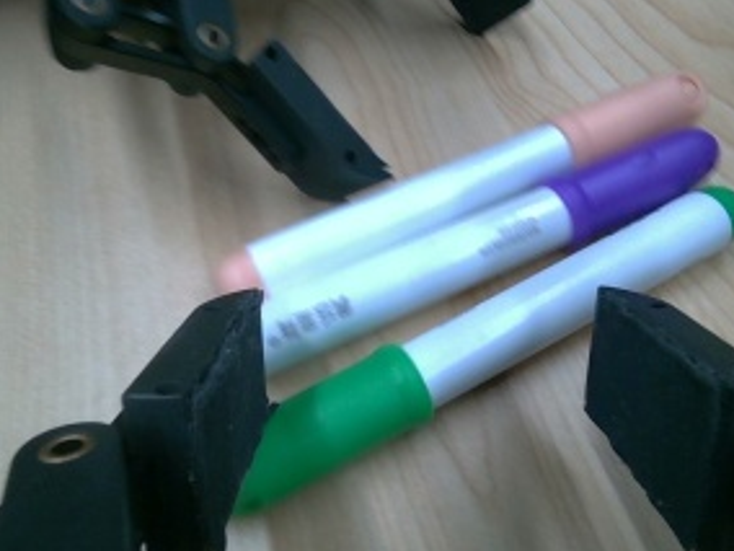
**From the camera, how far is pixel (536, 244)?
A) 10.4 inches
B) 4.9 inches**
B)

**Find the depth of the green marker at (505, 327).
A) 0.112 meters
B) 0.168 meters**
A)

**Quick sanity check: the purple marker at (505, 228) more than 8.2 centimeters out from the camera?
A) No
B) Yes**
B)

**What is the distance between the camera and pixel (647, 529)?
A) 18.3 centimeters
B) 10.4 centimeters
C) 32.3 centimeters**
B)

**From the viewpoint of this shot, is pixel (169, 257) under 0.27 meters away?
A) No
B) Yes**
B)

